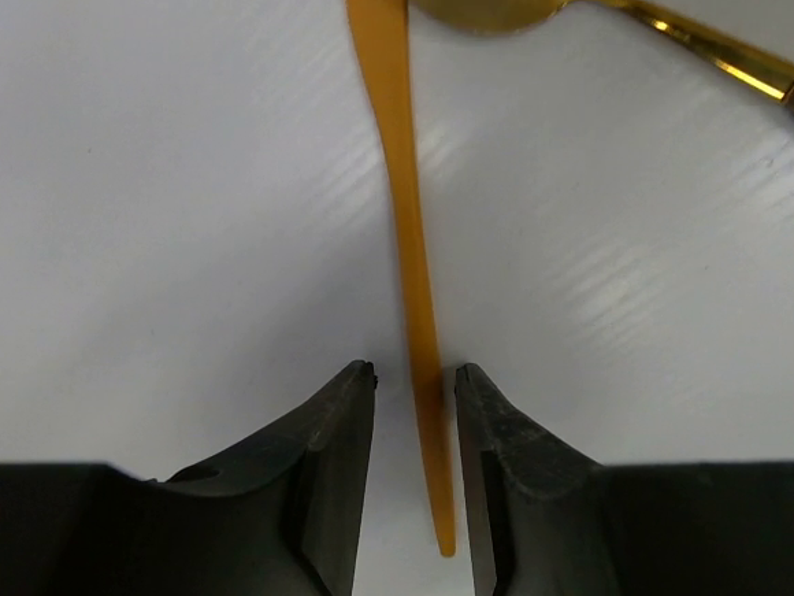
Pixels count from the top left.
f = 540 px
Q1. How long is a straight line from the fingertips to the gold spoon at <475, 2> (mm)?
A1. roughly 91 millimetres

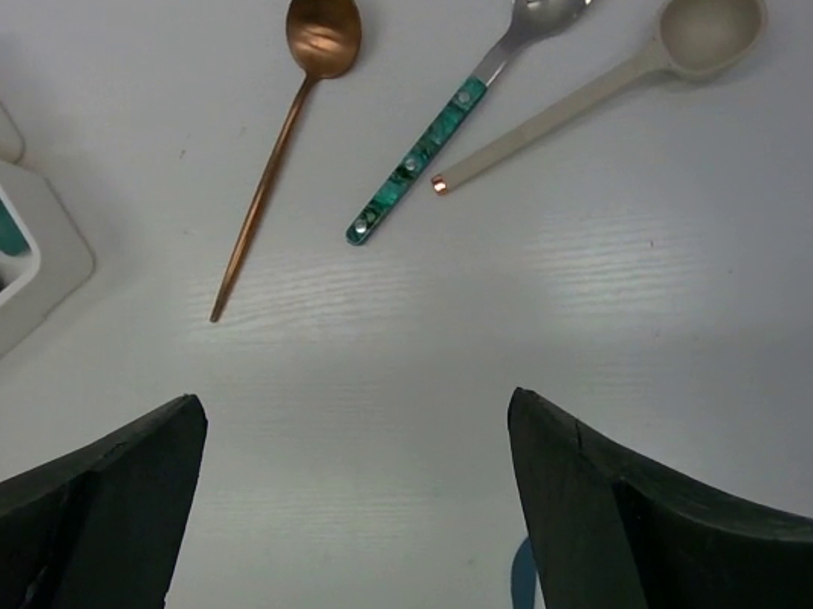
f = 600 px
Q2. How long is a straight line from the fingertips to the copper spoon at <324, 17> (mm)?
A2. roughly 270 millimetres

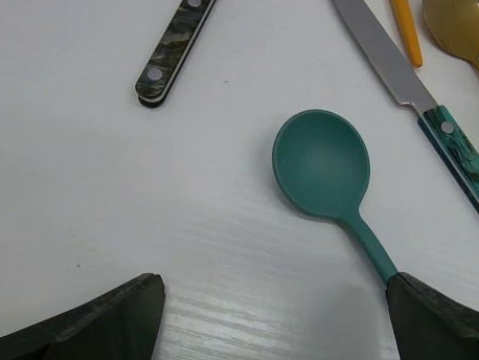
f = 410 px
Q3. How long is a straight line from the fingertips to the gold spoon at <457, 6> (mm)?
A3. roughly 166 millimetres

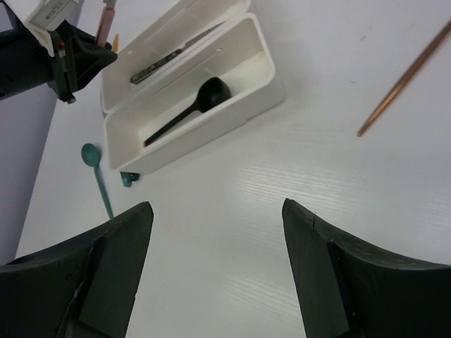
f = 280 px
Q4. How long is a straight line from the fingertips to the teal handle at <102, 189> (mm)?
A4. roughly 401 millimetres

